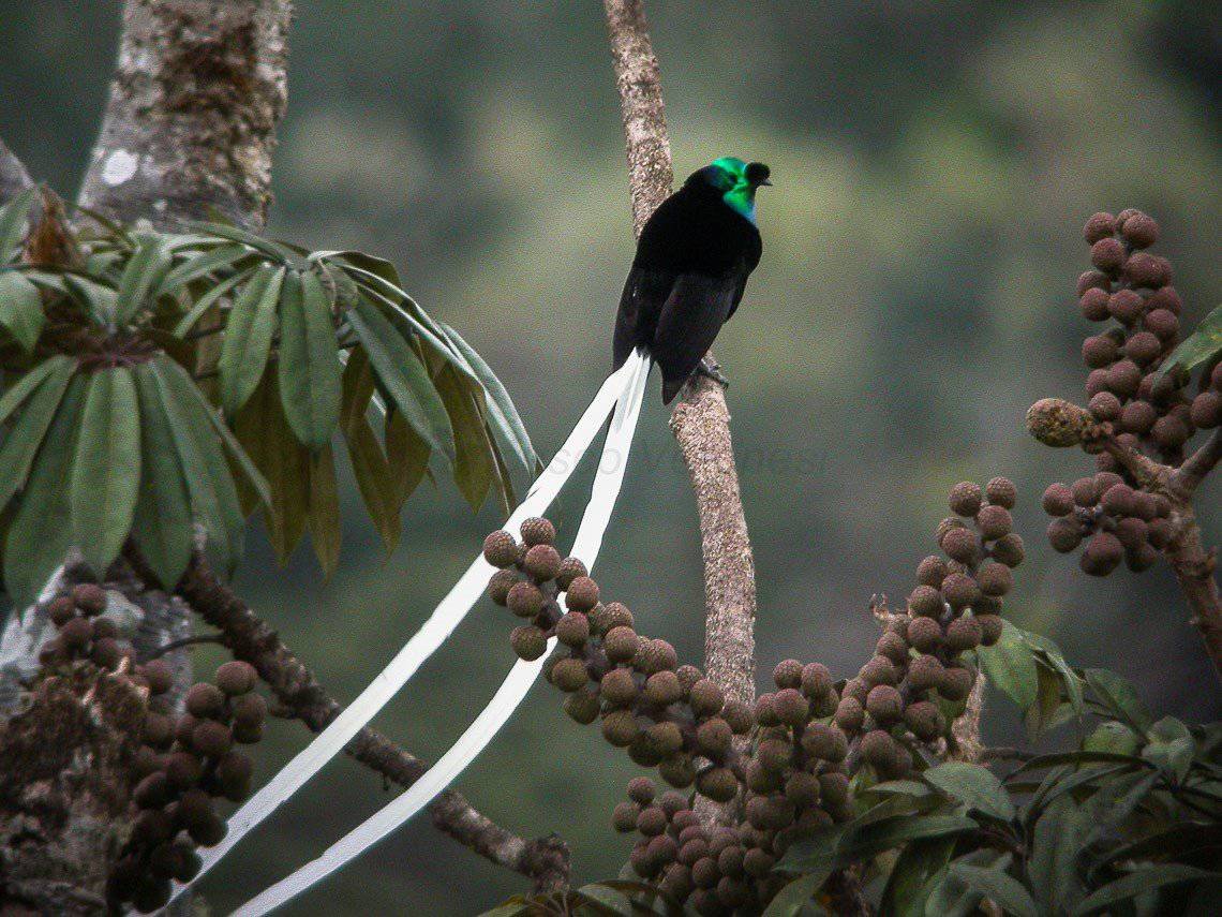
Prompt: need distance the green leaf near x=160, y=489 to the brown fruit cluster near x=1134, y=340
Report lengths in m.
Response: 0.7 m

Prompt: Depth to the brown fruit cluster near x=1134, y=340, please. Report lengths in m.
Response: 1.4 m

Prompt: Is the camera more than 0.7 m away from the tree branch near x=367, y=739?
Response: Yes

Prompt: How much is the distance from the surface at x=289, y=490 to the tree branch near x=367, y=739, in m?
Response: 0.3 m

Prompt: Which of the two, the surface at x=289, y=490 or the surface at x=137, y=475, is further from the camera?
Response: The surface at x=289, y=490

